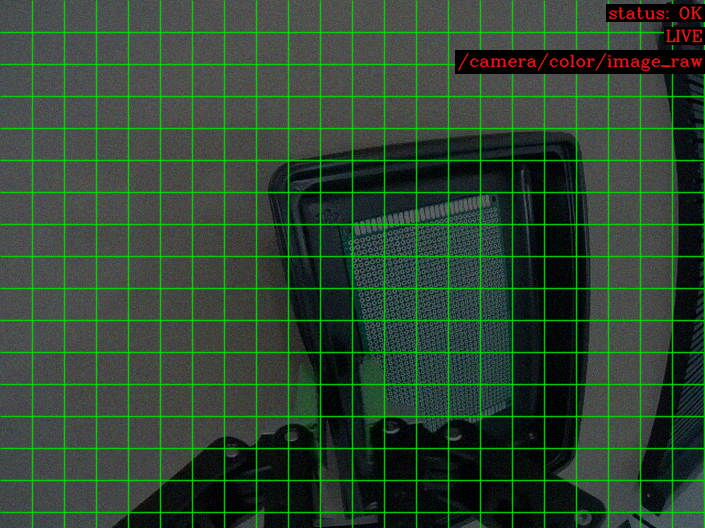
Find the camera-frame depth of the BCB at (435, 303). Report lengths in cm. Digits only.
17.4
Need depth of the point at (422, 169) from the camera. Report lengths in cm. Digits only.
14.2
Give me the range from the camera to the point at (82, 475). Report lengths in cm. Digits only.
13.7
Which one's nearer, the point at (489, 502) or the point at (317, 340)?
point at (489, 502)
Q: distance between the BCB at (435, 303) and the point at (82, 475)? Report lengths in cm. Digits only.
18.6
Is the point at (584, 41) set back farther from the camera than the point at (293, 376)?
yes
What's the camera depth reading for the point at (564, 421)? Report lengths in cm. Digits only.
18.6
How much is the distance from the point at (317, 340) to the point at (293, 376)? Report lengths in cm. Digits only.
3.9
